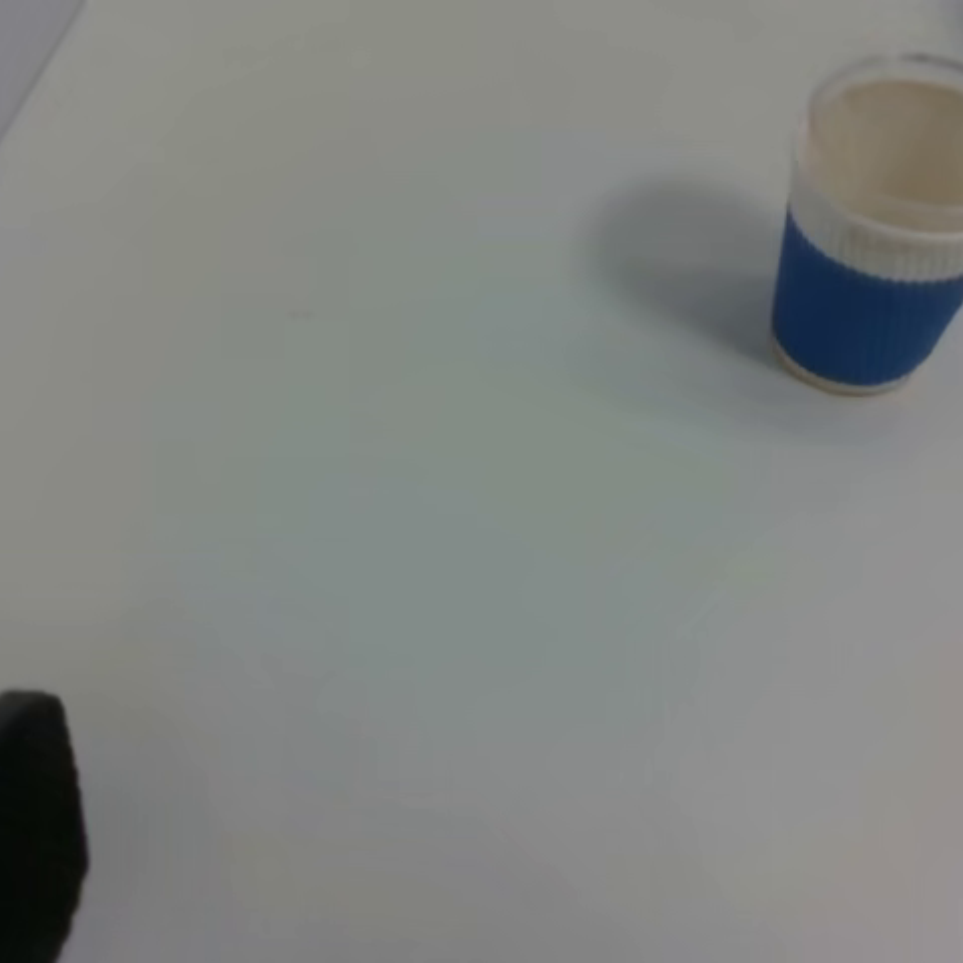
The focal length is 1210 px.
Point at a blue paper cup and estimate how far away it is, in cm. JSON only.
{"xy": [899, 241], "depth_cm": 35.0}
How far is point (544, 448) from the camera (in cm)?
41.6
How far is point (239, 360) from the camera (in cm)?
43.8
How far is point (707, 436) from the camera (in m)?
0.419
